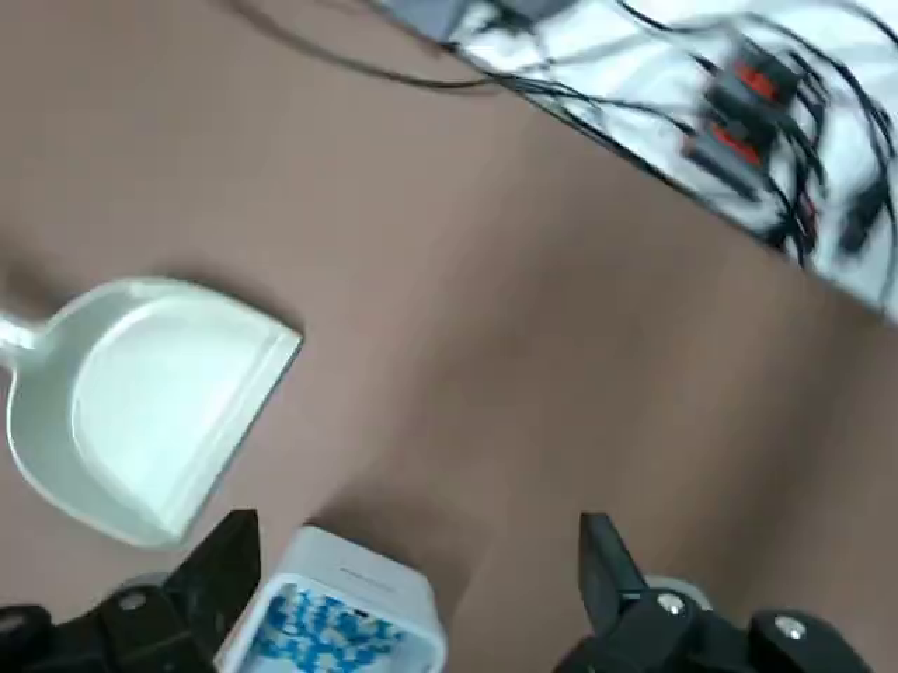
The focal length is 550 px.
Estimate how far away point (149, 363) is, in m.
0.50
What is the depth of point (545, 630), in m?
0.55
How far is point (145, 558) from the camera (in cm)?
50.1
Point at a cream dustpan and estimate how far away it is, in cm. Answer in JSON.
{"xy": [142, 384], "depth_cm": 49.6}
